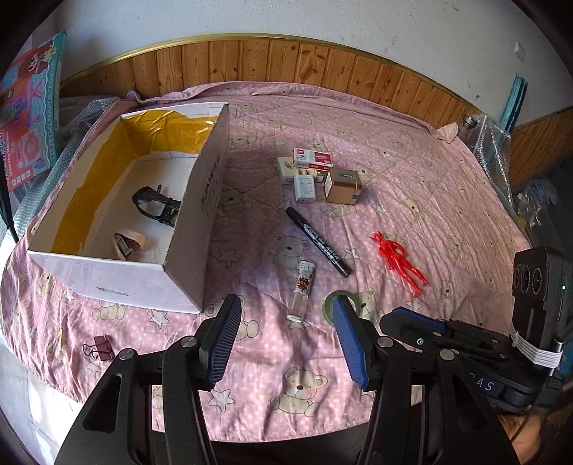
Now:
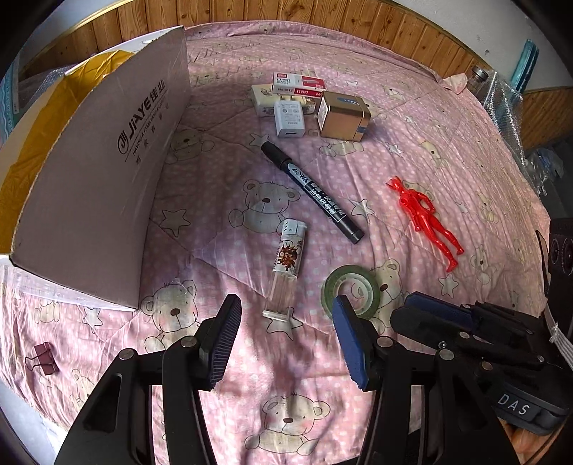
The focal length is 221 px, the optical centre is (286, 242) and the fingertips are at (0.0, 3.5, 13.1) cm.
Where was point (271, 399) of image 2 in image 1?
[290, 369]
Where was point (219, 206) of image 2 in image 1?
[259, 250]
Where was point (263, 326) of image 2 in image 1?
[287, 324]
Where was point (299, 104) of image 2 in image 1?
[312, 177]
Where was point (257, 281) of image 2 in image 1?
[284, 297]
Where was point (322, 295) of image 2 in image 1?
[323, 308]
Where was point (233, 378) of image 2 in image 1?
[266, 355]
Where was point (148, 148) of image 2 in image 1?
[211, 206]
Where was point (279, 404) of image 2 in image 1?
[294, 374]
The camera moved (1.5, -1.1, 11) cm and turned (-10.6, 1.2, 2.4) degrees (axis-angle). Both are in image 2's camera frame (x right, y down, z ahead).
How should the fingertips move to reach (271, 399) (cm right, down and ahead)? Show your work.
Match in image 1: (290, 369)
Lens distortion: too large to triangulate
Depth ≈ 12.3 cm
Right of the camera ≈ -1.0 cm
Down from the camera ≈ 10.8 cm
Offset = (right, down, depth) - fingertips = (-1.0, 10.8, 12.3) - (0.0, 3.5, 13.1) = (-1.0, 7.3, -0.8) cm
Would the fingertips close on that exact spot? no
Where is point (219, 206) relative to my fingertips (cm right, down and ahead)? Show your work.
Match in image 1: (259, 250)
Lens distortion: too large to triangulate
Depth ≈ 18.8 cm
Right of the camera ≈ -5.9 cm
Down from the camera ≈ -3.2 cm
Offset = (right, down, depth) - fingertips = (-5.9, -3.2, 18.8) - (0.0, 3.5, 13.1) = (-5.9, -6.7, 5.7) cm
Would the fingertips close on that exact spot? no
